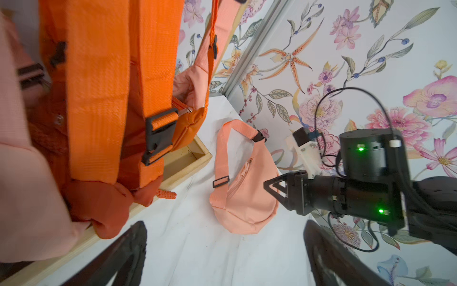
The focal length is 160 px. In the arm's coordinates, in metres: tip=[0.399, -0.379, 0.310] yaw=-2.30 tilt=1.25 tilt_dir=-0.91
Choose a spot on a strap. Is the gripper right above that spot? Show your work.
Strap: at (97, 19)
Going straight down, the gripper lands at: (146, 272)
Gap right in the picture: about -0.104 m
Gap up in the picture: about 0.085 m
Picture right, in the arm's axes = (cos(yaw), sin(yaw)) = (cos(-2.30), sin(-2.30)) = (-0.666, -0.746)
Picture up, in the arm's axes = (-sin(yaw), cos(yaw)) = (0.746, -0.666)
Move = gap right * picture right + gap up * picture up = -0.104 * (-0.666, -0.746) + 0.085 * (0.746, -0.666) = (0.133, 0.021) m
Goal = tip + move = (0.399, -0.379) + (0.133, 0.021) = (0.532, -0.358) m
Length of the move = sqrt(0.133^2 + 0.021^2) = 0.135 m
Lined up (within 0.02 m)? 0.135 >= 0.02, so no
